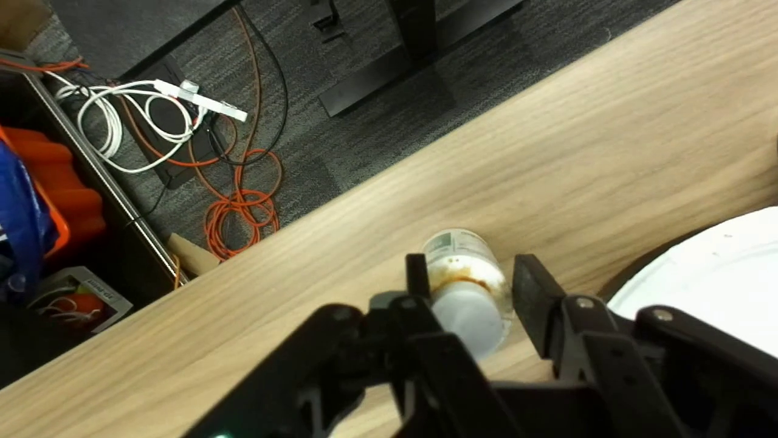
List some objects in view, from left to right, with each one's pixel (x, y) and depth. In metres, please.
blue plastic bag: [29, 228], 1.059 m
white cable: [73, 315], 1.206 m
orange plastic container: [75, 209], 1.176 m
black cable: [82, 93], 1.391 m
white cable: [141, 99], 1.378 m
white power strip: [164, 87], 1.339 m
cardboard piece: [195, 260], 1.436 m
orange cable: [257, 208], 1.400 m
white plate: [724, 276], 0.210 m

